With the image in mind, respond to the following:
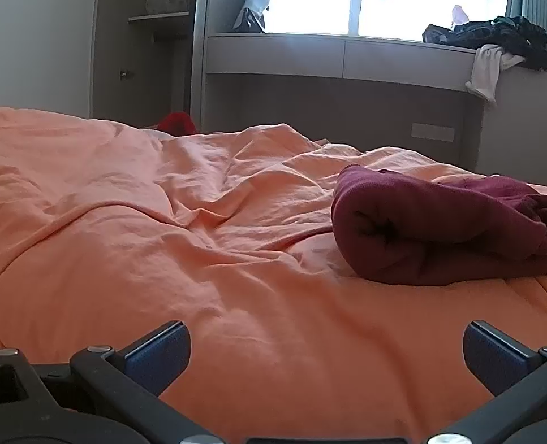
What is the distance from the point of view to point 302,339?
25.5 centimetres

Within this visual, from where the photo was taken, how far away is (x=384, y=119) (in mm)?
2347

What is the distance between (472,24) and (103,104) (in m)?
1.901

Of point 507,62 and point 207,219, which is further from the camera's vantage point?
point 507,62

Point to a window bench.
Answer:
(339, 53)

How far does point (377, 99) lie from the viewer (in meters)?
2.320

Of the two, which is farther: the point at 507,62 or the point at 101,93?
the point at 101,93

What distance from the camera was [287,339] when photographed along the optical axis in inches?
10.00

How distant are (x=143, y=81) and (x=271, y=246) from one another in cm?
222.7

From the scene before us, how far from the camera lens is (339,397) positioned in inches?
8.54

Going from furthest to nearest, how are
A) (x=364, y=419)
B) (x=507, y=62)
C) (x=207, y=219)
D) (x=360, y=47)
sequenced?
(x=360, y=47) → (x=507, y=62) → (x=207, y=219) → (x=364, y=419)

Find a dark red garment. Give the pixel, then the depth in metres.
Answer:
(452, 231), 0.293 metres

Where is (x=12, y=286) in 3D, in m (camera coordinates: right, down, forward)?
(-0.227, 0.054, 0.312)

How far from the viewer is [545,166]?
1.700 metres

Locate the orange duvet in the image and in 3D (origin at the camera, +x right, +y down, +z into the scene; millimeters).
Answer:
(153,240), at (-101, 15, 346)

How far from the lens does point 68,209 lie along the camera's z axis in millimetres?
392

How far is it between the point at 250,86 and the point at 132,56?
0.736 meters

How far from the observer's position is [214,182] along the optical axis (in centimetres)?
70.9

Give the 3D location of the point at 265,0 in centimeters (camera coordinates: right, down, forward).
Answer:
(-7.9, -121.3, 211.0)

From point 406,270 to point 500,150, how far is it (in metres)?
1.761
